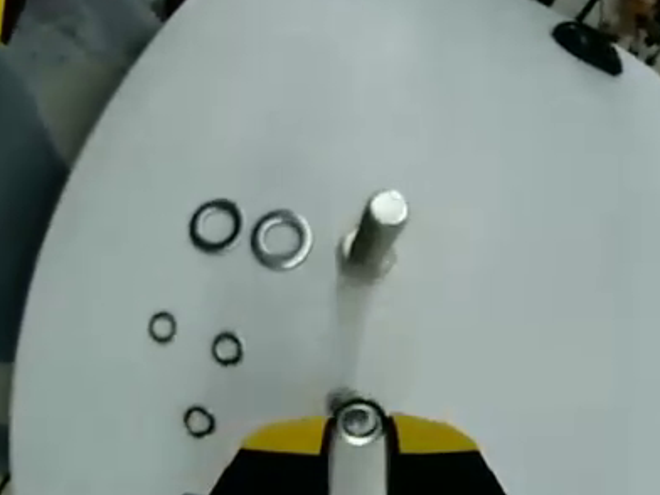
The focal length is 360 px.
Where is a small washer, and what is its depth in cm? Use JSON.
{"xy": [212, 207], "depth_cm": 20.6}
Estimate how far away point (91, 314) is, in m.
0.177
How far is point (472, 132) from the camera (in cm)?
24.6
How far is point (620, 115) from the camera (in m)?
0.292
